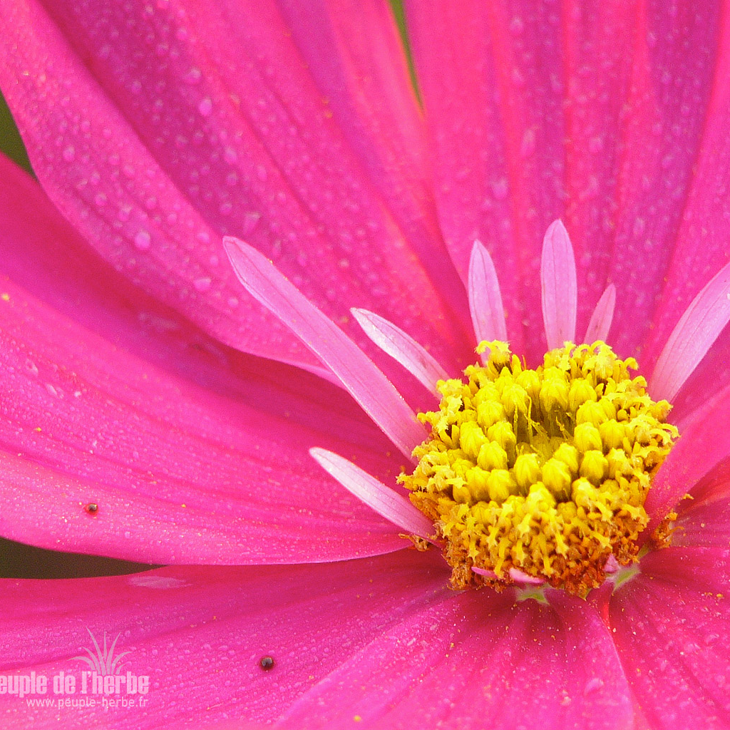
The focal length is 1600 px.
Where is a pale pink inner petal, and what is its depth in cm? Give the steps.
Location: (328, 346)
Edges: (227, 238), (420, 443)
Apparent size = sqrt((420 - 227)^2 + (443 - 238)^2) = 282 px
Real size: about 1.3 cm
Depth = focal length * real size / apparent size = 1600 * 1.3 / 282 = 7.4 cm
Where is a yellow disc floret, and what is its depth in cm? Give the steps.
Location: (540, 465)
Edges: (441, 536), (644, 393)
Apparent size = sqrt((644 - 441)^2 + (536 - 393)^2) = 248 px
Real size: about 1.1 cm
Depth = focal length * real size / apparent size = 1600 * 1.1 / 248 = 7.1 cm
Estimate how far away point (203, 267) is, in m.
0.08
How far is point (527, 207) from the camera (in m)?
0.08
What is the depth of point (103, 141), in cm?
7.9
